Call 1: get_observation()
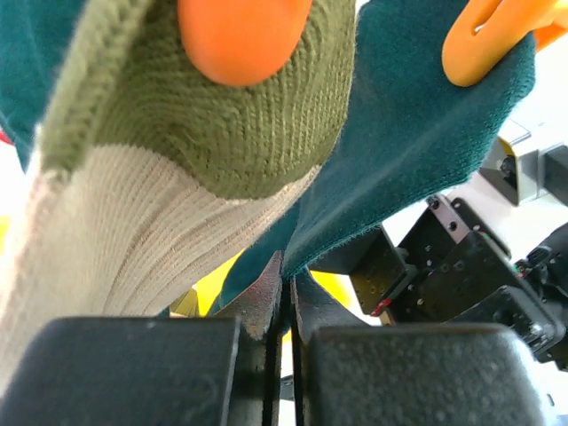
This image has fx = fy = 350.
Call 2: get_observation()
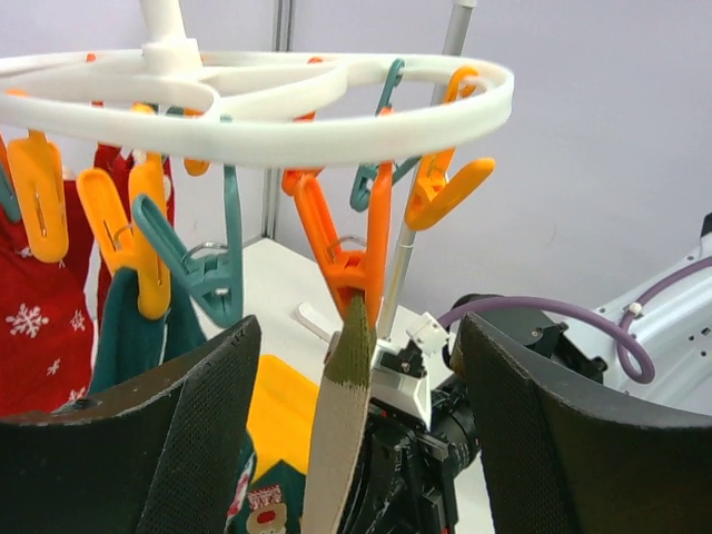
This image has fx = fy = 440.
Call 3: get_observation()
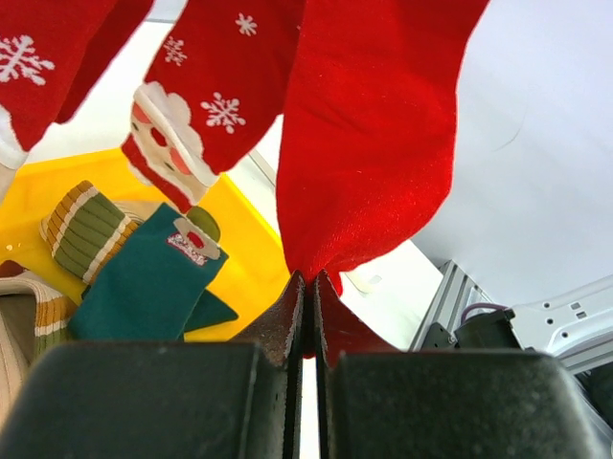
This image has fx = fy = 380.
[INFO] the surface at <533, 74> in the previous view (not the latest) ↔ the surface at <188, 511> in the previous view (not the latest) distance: 75.0cm
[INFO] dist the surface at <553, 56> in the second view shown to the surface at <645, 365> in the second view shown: 51.3cm
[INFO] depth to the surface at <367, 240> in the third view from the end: 25.3cm
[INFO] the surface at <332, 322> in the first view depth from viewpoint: 7.6cm
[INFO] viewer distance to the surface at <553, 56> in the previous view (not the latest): 65.4cm
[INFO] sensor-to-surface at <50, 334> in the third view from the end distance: 3.4cm
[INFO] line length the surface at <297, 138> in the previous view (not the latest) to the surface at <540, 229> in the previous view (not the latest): 73.8cm
